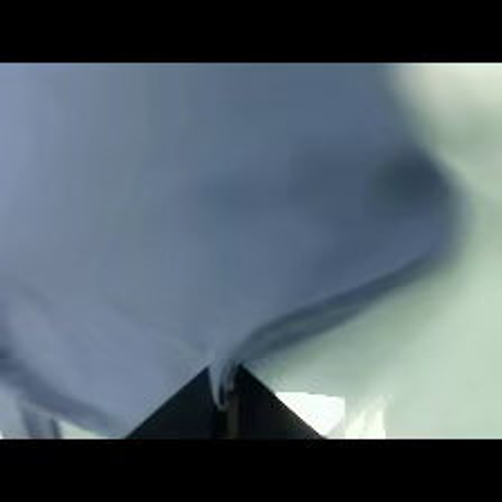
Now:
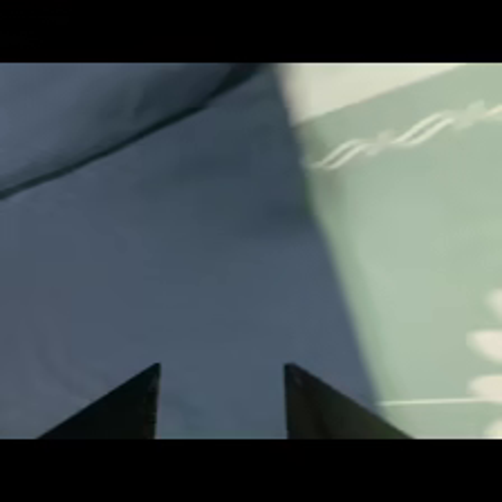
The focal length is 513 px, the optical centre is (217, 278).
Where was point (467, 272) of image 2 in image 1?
out of view
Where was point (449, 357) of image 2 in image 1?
out of view
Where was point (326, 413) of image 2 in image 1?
on the gripper
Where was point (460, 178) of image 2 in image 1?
out of view
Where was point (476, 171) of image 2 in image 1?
out of view
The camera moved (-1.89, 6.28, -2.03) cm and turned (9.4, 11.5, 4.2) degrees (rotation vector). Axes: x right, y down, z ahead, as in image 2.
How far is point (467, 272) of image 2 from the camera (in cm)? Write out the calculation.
Match in image 1: out of view, so can't triangulate
Depth by eye ≈ 21.5 cm
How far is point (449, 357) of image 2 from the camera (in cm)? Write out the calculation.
Match in image 1: out of view, so can't triangulate
Depth by eye ≈ 22.7 cm
